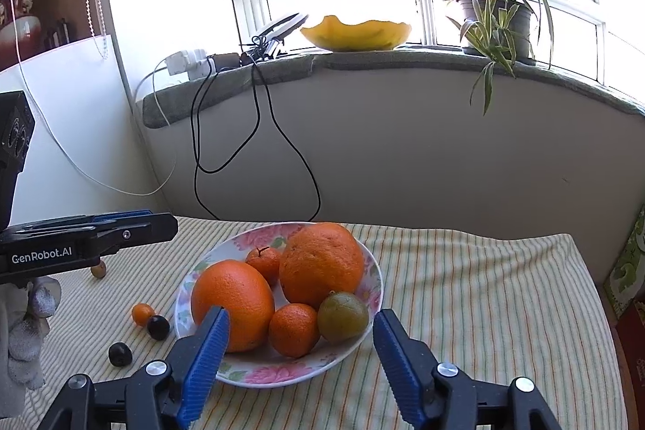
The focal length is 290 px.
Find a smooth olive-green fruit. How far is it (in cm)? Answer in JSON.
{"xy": [342, 314], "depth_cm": 17.1}
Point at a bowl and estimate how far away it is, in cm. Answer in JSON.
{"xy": [334, 36], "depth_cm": 35.1}
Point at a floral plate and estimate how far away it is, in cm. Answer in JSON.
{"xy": [259, 368], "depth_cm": 18.4}
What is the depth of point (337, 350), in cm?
17.9
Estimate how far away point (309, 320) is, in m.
0.18
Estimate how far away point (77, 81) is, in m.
0.39
